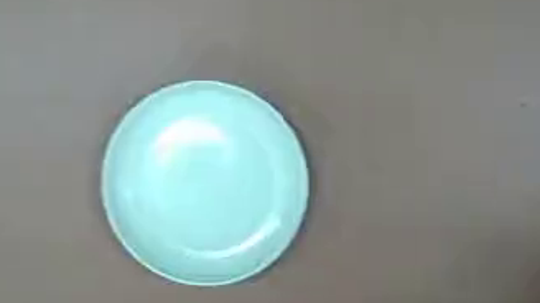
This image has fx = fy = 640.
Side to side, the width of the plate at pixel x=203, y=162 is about 0.204 m.
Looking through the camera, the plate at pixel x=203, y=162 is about 0.639 m away.
